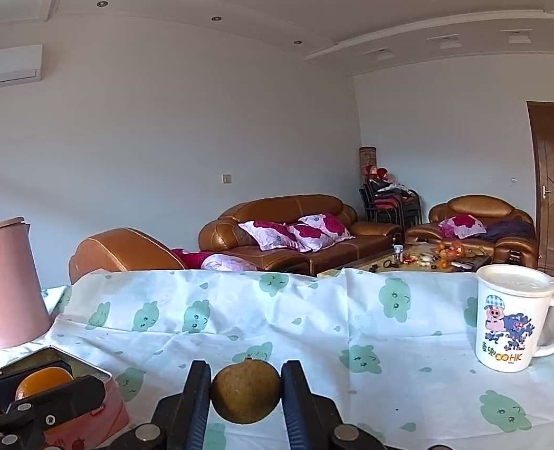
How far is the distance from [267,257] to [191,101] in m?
1.730

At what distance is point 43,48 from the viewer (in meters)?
1.910

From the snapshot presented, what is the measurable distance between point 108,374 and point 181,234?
8.836 ft

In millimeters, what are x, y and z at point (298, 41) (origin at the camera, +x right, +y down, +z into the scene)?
(330, -2355, 3662)

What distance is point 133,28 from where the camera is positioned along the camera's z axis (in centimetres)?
247.4

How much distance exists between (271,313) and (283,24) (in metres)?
3.681

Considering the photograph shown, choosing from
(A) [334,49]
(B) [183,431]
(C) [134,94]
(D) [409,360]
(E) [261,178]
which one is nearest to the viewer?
(B) [183,431]

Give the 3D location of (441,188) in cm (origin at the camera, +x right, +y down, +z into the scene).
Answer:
(223.4, -58.6, 401.6)

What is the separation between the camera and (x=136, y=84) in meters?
2.535

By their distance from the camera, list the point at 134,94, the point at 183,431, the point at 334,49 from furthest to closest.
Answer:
the point at 334,49
the point at 134,94
the point at 183,431

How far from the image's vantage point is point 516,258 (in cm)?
250.8

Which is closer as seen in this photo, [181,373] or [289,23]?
[181,373]

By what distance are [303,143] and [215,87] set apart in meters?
1.339

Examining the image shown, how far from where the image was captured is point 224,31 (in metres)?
3.187

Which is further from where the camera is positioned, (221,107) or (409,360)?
(221,107)

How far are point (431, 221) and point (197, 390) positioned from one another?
4.153 m

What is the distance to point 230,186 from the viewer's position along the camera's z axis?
3222mm

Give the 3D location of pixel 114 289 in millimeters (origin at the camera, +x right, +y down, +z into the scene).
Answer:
(-289, 108, 516)

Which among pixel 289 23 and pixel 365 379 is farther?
pixel 289 23

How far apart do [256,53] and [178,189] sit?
1.980 meters

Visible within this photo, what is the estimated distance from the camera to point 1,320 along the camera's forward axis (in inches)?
14.97

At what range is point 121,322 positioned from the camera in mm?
465

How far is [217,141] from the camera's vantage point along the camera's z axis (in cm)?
312.1
